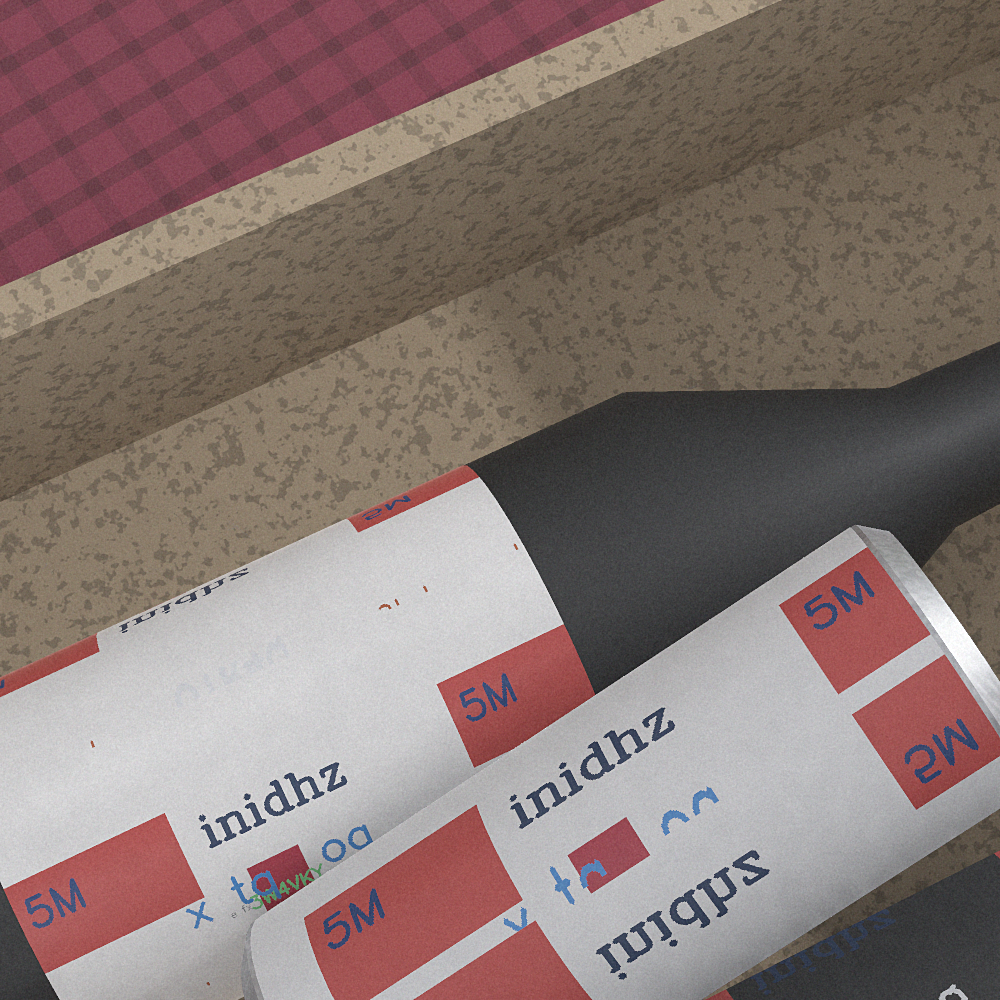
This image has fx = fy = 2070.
Query: Check whether the distance from the camera to the spot at pixel [721, 723] is below 7 in.
[A] No
[B] Yes
Result: A
Query: Depth estimate for the spot at pixel [546, 295], please.
[A] 19.0 in
[B] 33.3 in
Result: A
Query: Give me the range from the camera to the spot at pixel [767, 228].
[A] 19.2 in
[B] 43.1 in
[C] 28.7 in
Result: A
Query: What distance is the spot at pixel [763, 445] from the camera at?
[A] 10.1 in
[B] 15.6 in
Result: B
Query: The spot at pixel [908, 649] or the spot at pixel [982, 401]: which one is nearer the camera?
[A] the spot at pixel [908, 649]
[B] the spot at pixel [982, 401]
Result: A
